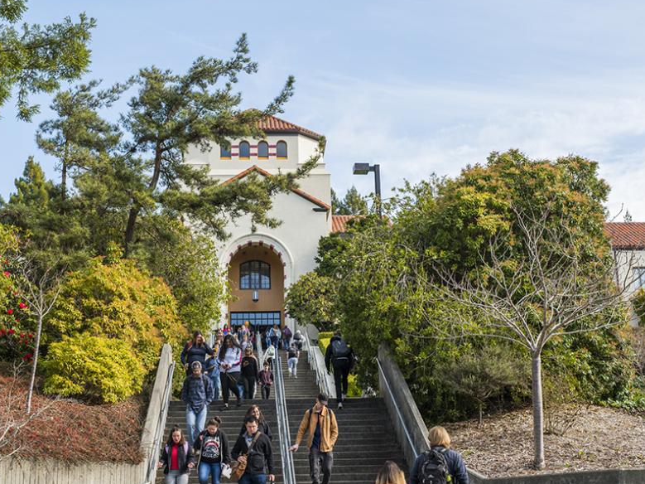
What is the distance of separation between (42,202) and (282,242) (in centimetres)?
1817

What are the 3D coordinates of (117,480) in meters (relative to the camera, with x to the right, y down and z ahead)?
(-3.40, 3.96, 13.15)

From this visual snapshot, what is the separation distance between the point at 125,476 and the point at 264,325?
29.8m

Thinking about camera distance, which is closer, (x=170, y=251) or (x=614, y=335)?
(x=614, y=335)

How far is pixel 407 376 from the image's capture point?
662 inches

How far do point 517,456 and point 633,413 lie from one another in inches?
172

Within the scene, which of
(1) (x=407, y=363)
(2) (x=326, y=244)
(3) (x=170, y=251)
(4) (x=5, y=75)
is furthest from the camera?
(2) (x=326, y=244)

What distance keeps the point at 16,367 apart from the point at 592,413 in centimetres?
1192

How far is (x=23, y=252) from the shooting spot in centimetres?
2043

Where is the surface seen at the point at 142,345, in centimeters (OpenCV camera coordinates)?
(-404, 232, 1776)

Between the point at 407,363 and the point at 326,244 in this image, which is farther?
the point at 326,244

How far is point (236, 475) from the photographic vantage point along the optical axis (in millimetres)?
12012

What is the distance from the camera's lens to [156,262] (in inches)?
910

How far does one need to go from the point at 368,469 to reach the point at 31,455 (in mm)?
5763

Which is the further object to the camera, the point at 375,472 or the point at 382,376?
the point at 382,376

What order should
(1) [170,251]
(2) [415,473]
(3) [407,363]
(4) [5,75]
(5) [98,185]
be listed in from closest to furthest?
(2) [415,473] < (4) [5,75] < (3) [407,363] < (5) [98,185] < (1) [170,251]

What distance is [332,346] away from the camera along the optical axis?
58.6 ft

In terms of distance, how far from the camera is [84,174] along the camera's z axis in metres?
21.2

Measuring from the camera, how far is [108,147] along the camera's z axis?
2213 centimetres

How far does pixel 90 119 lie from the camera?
2204cm

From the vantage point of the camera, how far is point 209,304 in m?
24.7

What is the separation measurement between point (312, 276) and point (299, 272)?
13.7ft

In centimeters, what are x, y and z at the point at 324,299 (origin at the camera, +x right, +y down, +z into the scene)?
(11, 255, 3496)
